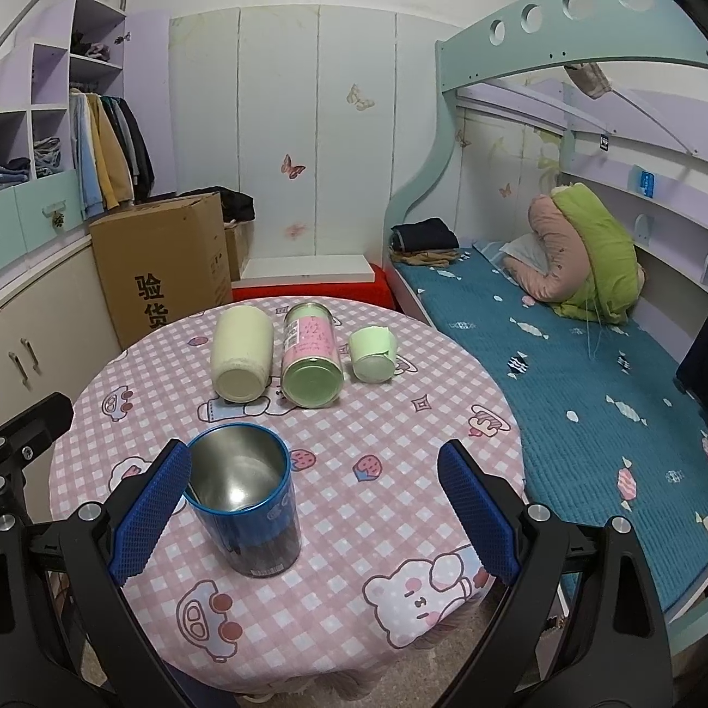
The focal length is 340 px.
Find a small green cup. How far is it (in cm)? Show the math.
Location: (371, 354)
Edge pixels: (373, 325), (373, 383)
Size in pixels = 383 − 325 = 58 px
Physical size ≈ 6.9 cm
Depth = focal length × physical size ÷ size in pixels = 340 × 6.9 ÷ 58 = 40.4 cm
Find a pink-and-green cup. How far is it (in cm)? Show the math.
Location: (311, 357)
Edge pixels: (282, 355), (339, 355)
Size in pixels = 339 − 282 = 57 px
Physical size ≈ 6.1 cm
Depth = focal length × physical size ÷ size in pixels = 340 × 6.1 ÷ 57 = 36.4 cm
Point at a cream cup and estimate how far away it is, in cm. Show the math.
Location: (242, 353)
Edge pixels: (210, 352), (272, 355)
Size in pixels = √((272 − 210)² + (355 − 352)²) = 62 px
Physical size ≈ 7.1 cm
Depth = focal length × physical size ÷ size in pixels = 340 × 7.1 ÷ 62 = 38.9 cm
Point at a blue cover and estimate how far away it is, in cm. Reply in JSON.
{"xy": [586, 371], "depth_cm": 83.5}
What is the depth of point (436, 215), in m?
1.673
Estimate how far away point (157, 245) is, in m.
1.006
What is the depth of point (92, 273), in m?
1.028
